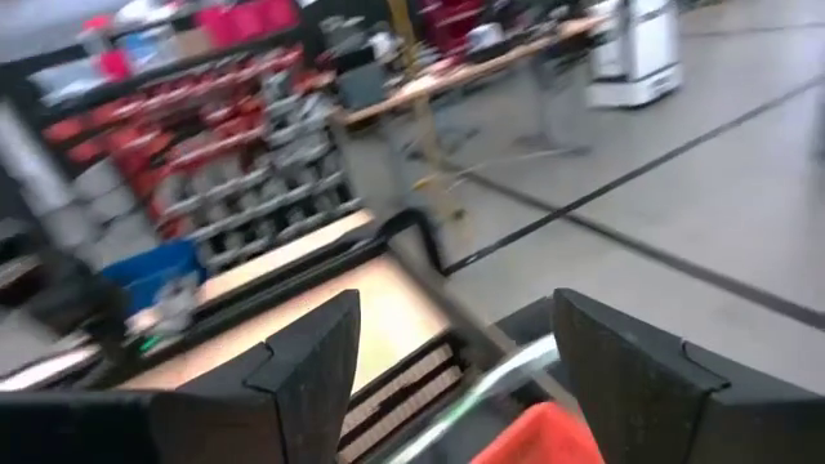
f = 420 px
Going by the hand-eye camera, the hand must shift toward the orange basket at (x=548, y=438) down.
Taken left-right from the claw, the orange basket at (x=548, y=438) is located 7.4 centimeters to the right.
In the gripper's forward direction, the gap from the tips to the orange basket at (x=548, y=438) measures 10.5 centimeters.
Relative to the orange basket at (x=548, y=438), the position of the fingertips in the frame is higher.
